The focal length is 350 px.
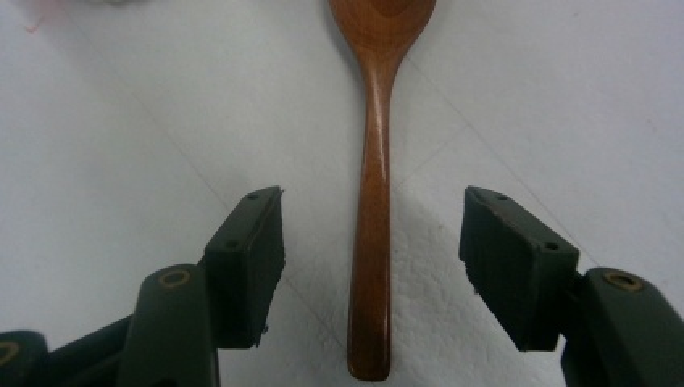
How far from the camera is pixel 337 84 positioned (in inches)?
5.40

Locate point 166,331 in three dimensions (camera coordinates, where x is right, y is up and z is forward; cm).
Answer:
(-2.7, -2.2, 5.4)

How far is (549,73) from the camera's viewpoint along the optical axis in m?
0.134

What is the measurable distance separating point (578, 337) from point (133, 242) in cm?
14.7

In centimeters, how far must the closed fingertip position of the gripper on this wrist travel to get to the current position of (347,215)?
2.4

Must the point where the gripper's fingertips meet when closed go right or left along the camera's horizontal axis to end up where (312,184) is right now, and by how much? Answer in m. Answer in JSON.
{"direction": "left", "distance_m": 0.020}

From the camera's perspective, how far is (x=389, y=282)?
0.130m

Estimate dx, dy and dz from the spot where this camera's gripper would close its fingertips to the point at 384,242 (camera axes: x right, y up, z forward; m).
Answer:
(0.007, -0.012, 0.016)

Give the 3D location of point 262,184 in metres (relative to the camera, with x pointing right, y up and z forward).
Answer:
(-0.031, 0.003, 0.137)

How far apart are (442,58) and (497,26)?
2.5 centimetres

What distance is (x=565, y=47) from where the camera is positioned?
134mm

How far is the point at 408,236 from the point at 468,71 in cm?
6.8

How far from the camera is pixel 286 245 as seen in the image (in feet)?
0.446

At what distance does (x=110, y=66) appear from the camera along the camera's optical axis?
142mm

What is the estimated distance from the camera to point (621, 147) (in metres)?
0.132

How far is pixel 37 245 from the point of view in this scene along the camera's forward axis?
14.0 centimetres

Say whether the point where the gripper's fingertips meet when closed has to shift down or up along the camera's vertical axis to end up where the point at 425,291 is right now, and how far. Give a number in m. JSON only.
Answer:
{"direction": "down", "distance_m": 0.031}

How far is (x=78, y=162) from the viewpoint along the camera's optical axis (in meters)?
0.141

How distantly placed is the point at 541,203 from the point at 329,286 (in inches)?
3.39

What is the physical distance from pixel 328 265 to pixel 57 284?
0.109 m

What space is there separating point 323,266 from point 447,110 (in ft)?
0.252

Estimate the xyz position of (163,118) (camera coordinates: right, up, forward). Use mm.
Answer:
(-71, 30, 140)
